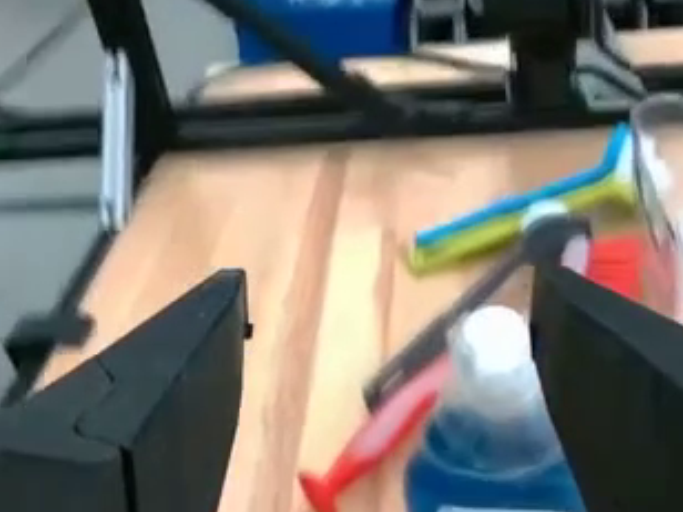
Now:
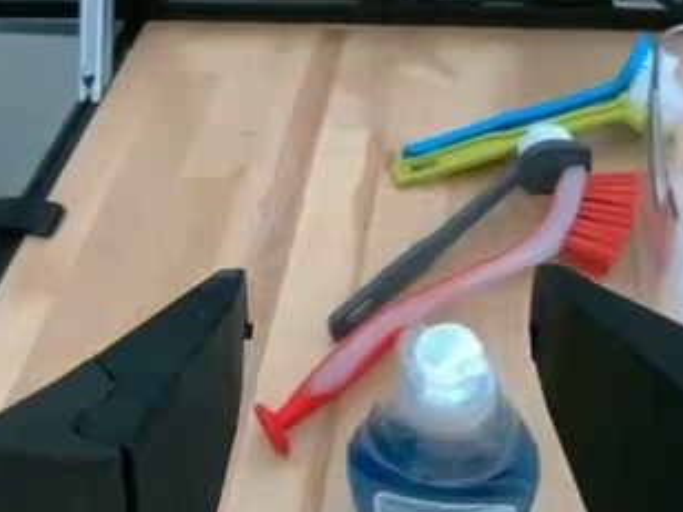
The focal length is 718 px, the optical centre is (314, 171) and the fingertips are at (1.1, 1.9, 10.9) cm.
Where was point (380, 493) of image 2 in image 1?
[440, 509]
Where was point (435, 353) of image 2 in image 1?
[481, 333]
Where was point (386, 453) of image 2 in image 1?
[445, 454]
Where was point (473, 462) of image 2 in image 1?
[529, 448]
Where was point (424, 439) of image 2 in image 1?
[482, 423]
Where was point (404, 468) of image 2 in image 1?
[464, 465]
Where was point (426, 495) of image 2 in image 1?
[487, 500]
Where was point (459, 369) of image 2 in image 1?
[506, 342]
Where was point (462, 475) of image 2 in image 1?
[520, 464]
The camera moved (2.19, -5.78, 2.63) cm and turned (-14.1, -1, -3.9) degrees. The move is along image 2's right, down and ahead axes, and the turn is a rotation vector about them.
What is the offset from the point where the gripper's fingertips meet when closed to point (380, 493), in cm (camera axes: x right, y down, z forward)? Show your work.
In image 1: (440, 509)
Lens distortion: small
With the camera's turn undone = (440, 509) rotated by (14.1, 1, 3.9) degrees = (427, 320)
Shift in y = 320 − 493 = -173 px
Pixels from centre = 320 − 171 = 149 px
Depth = (focal length × move down − pixels from centre × move ahead) / shift = (718 × (-5.78) − 149 × 2.63) / (-173) = (-4150.04 − 391.87) / (-173) = -4541.91 / (-173) = 26.3 cm
Right of the camera = (x − centre x) × depth / focal length = (380 − 314) × 26.3 / 718 = 2.4 cm
Down from the camera = (y − centre y) × depth / focal length = (493 − 171) × 26.3 / 718 = 11.8 cm
Offset = (right, down, depth) − fingertips = (2.4, 11.8, 26.3) − (1.1, 1.9, 10.9) = (1.3, 9.9, 15.4) cm
Would closing now pinch that exact spot? no
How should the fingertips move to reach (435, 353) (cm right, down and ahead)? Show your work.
In image 1: (481, 333)
Lens distortion: small
With the camera's turn undone = (481, 333) rotated by (14.1, 1, 3.9) degrees = (485, 165)
Shift in y = 165 − 353 = -188 px
Pixels from centre = 165 − 171 = -6 px
Depth = (focal length × move down − pixels from centre × move ahead) / shift = (718 × (-5.78) − (-6) × 2.63) / (-188) = (-4150.04 − (-15.78)) / (-188) = -4134.26 / (-188) = 22.0 cm
Right of the camera = (x − centre x) × depth / focal length = (435 − 314) × 22.0 / 718 = 3.7 cm
Down from the camera = (y − centre y) × depth / focal length = (353 − 171) × 22.0 / 718 = 5.6 cm
Offset = (right, down, depth) − fingertips = (3.7, 5.6, 22.0) − (1.1, 1.9, 10.9) = (2.6, 3.7, 11.1) cm
Would closing now pinch that exact spot? no
